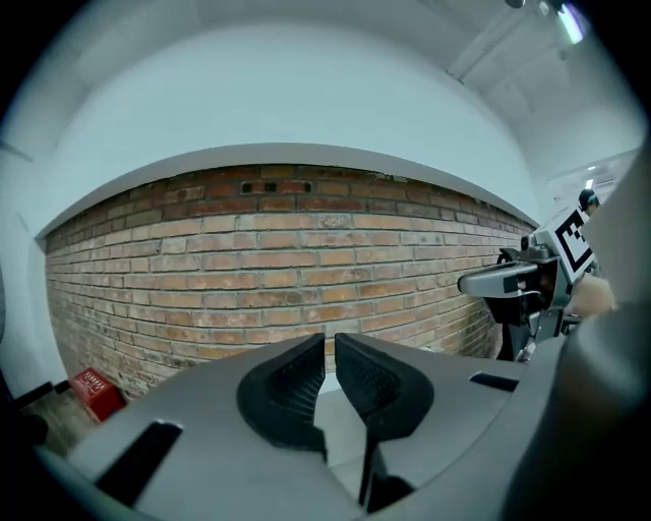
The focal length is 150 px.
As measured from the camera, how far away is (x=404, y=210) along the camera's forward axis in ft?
1.739

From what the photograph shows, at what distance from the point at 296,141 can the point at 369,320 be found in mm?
561

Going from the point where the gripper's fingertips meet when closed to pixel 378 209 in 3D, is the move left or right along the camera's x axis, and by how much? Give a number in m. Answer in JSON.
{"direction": "right", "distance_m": 0.175}

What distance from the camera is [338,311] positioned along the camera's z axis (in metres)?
0.463

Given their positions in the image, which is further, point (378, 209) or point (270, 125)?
point (378, 209)

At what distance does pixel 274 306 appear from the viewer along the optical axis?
429mm

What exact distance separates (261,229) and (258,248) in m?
0.058

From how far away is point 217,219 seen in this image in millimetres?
402

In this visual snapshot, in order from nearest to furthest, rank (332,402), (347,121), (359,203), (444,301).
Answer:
(332,402) < (347,121) < (359,203) < (444,301)

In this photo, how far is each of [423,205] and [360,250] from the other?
35.5cm

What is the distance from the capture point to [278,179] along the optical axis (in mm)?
444

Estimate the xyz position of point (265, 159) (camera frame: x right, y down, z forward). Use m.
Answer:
(-0.170, -0.281, 0.369)

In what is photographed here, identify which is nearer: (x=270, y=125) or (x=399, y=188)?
(x=270, y=125)

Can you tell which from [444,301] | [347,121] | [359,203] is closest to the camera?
[347,121]

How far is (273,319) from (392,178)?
0.647 meters

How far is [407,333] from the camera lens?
0.510 metres

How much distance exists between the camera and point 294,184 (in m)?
0.454

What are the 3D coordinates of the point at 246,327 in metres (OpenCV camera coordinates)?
(-0.238, 0.202, 0.406)

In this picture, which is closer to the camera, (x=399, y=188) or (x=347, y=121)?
(x=347, y=121)

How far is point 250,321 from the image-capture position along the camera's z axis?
0.410m

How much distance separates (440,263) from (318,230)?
520mm

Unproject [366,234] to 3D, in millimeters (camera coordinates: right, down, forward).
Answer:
(132, -83, 495)

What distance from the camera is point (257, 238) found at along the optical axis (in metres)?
0.426

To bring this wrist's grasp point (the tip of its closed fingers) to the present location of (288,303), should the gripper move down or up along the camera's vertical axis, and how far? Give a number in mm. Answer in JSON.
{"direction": "down", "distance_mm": 77}

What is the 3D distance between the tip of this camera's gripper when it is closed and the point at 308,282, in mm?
346

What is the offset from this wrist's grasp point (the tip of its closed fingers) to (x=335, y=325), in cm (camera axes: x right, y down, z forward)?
(1.9, 15.3, 34.9)

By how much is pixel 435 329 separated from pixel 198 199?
1.012 meters
